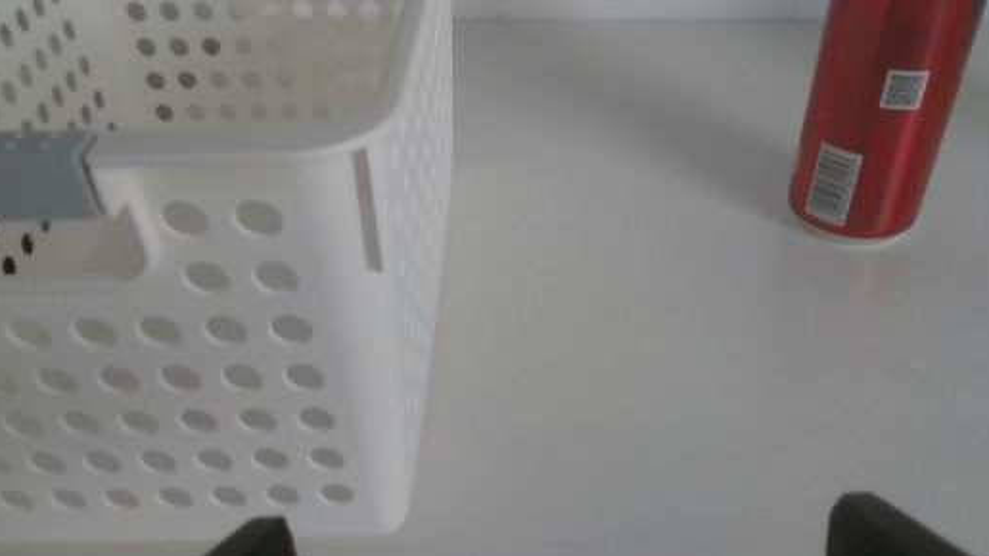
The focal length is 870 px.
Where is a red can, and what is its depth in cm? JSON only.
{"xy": [880, 115], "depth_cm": 33.0}
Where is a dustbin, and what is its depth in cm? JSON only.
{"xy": [181, 269], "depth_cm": 20.3}
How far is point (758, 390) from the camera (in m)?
0.311
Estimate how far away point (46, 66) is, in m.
0.359
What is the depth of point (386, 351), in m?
0.227
